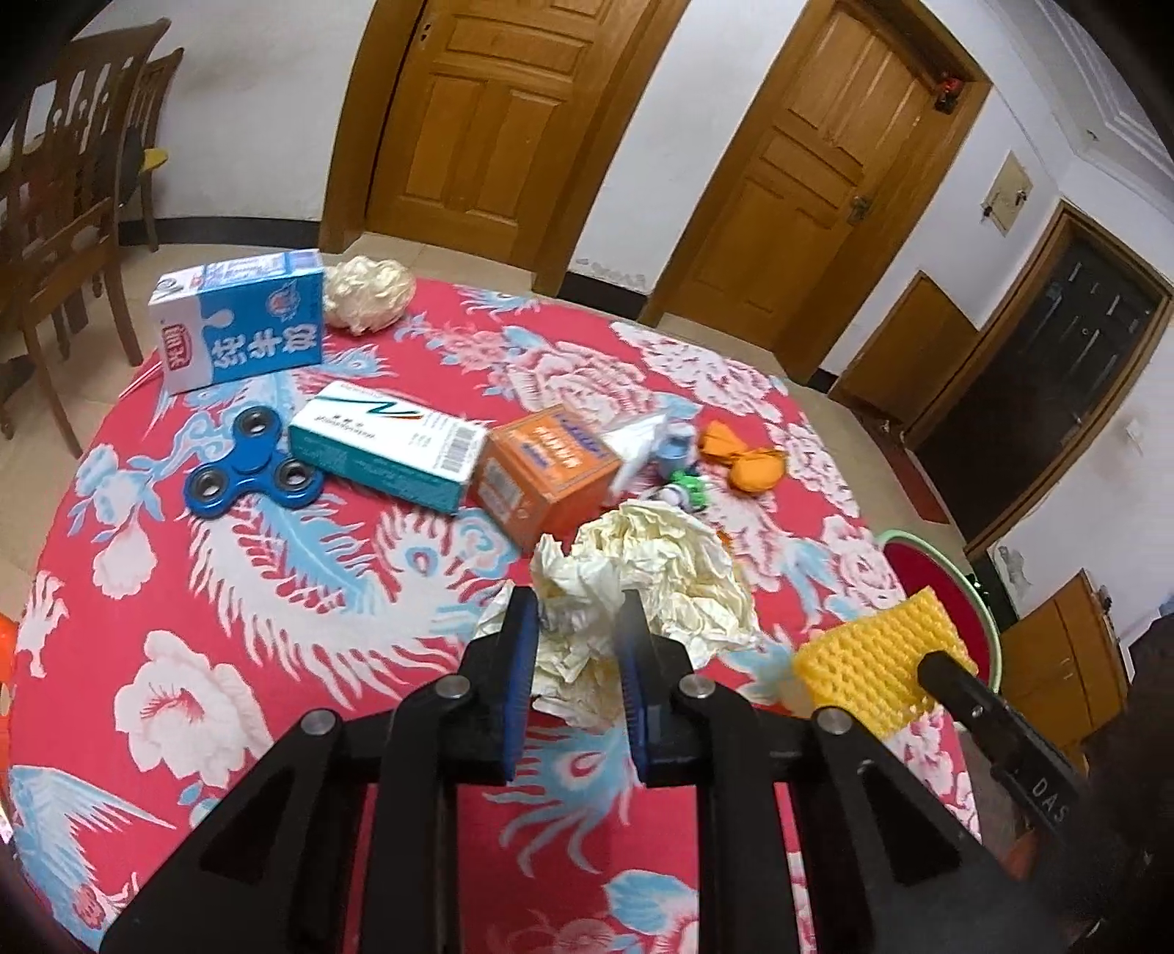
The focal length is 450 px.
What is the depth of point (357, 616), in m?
0.158
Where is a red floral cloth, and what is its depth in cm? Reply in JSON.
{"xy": [588, 859], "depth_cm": 12.4}
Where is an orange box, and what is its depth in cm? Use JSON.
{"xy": [544, 472], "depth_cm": 18.3}
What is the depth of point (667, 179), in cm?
132.2
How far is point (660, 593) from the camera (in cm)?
11.1
